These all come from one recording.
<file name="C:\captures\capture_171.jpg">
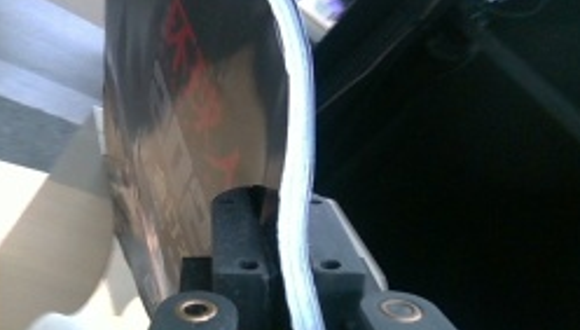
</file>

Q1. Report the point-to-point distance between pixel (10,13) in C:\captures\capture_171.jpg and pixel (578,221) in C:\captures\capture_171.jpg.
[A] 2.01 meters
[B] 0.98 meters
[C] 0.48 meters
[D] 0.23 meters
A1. A

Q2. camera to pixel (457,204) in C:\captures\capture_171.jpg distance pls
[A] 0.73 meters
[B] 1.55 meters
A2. B

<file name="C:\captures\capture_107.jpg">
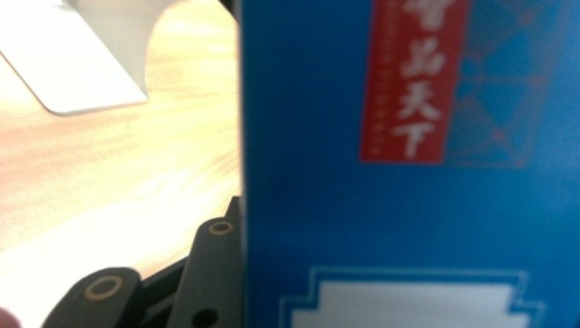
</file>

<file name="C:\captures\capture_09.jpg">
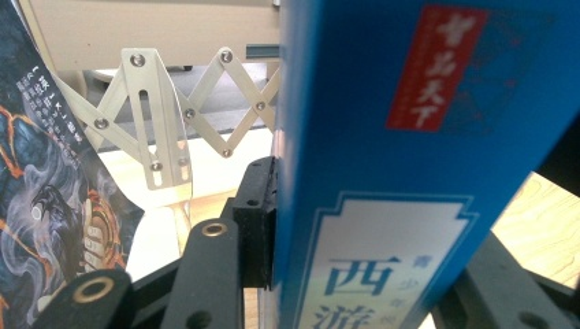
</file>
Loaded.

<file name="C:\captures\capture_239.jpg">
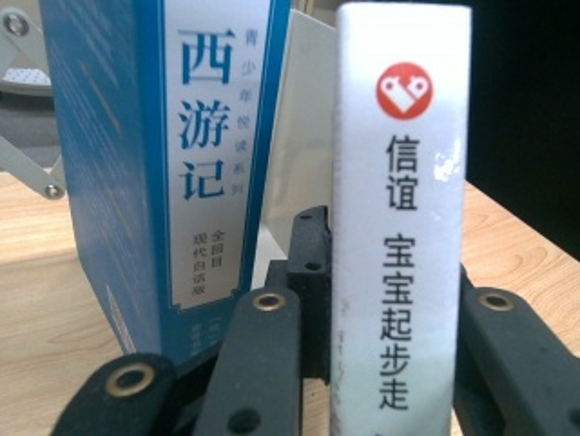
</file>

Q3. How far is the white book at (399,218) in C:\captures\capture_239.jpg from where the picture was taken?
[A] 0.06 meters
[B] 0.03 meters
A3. A

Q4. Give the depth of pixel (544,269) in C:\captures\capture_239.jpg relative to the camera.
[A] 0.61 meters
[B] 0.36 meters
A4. B

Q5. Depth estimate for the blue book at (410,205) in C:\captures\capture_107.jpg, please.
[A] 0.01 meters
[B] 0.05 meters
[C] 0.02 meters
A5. B

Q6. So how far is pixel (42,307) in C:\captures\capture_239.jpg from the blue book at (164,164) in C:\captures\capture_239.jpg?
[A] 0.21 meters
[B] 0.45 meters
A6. A

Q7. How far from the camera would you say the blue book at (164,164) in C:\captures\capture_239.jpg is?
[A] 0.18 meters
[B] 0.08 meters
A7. B

